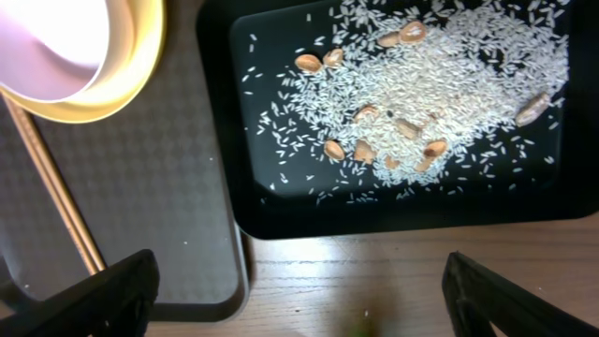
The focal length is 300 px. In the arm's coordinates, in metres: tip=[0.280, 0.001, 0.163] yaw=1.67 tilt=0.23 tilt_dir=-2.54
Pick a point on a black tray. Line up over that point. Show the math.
Black tray: at (277, 214)
Spot straight below the gripper: (320, 162)
Offset right in the image ≈ -0.037 m
Offset up in the image ≈ -0.049 m
Image right, in the arm's axes = (cos(yaw), sin(yaw)) = (cos(1.67), sin(1.67)) = (-0.099, 0.995)
Image up, in the arm's axes = (-sin(yaw), cos(yaw)) = (-0.995, -0.099)
Move = offset right * image right + offset up * image up = -0.037 * (-0.099, 0.995) + (-0.049) * (-0.995, -0.099) = (0.052, -0.032) m
New position = tip + move = (0.280, 0.001) + (0.052, -0.032) = (0.332, -0.031) m
Length of the move = sqrt(0.052^2 + (-0.032)^2) = 0.061 m
Lined up before the move (within 0.02 m)? 0.061 >= 0.02, so no
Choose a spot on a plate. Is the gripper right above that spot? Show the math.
Plate: at (96, 104)
Spot straight below the gripper: (320, 162)
Offset right in the image ≈ -0.195 m
Offset up in the image ≈ 0.049 m
Image right, in the arm's axes = (cos(yaw), sin(yaw)) = (cos(1.67), sin(1.67)) = (-0.099, 0.995)
Image up, in the arm's axes = (-sin(yaw), cos(yaw)) = (-0.995, -0.099)
Move = offset right * image right + offset up * image up = -0.195 * (-0.099, 0.995) + 0.049 * (-0.995, -0.099) = (-0.029, -0.199) m
New position = tip + move = (0.280, 0.001) + (-0.029, -0.199) = (0.251, -0.198) m
Length of the move = sqrt((-0.029)^2 + (-0.199)^2) = 0.201 m
Lined up (within 0.02 m)? 0.201 >= 0.02, so no
